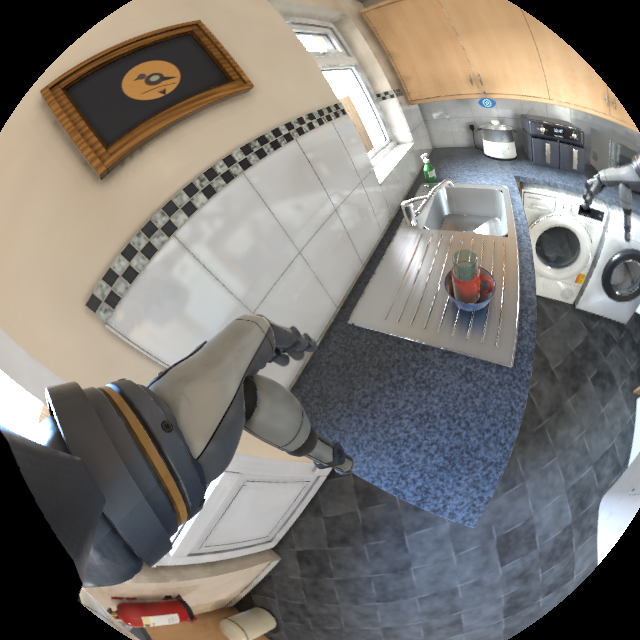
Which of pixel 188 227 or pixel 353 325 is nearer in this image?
pixel 188 227

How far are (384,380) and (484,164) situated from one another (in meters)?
1.417

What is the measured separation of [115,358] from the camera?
28.4 cm

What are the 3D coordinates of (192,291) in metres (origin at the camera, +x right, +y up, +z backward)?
(-0.245, 0.055, -0.380)

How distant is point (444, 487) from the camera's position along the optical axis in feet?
1.024

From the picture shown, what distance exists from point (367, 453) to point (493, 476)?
29.0 cm

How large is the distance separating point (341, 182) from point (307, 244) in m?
0.259

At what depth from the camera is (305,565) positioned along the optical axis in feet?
2.696

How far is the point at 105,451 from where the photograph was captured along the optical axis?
0.028m

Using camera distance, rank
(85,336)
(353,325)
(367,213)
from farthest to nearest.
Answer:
(367,213), (353,325), (85,336)

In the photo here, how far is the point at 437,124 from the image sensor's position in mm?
1068

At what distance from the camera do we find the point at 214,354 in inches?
3.51

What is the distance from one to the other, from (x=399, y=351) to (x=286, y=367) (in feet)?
1.018

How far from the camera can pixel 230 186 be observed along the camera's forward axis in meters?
0.378

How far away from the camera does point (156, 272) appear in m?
0.318

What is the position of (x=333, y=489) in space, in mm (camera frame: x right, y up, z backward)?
(86, -1075, -1134)

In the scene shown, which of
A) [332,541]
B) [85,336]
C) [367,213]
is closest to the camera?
[85,336]

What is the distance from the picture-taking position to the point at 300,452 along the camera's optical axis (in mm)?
107

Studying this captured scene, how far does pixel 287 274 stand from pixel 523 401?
0.640 m

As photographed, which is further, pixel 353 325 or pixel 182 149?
pixel 353 325

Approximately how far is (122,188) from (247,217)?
0.893 feet

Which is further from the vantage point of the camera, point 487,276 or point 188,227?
point 487,276

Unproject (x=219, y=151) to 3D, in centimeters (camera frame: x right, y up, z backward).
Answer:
(-20.8, 34.9, -33.8)
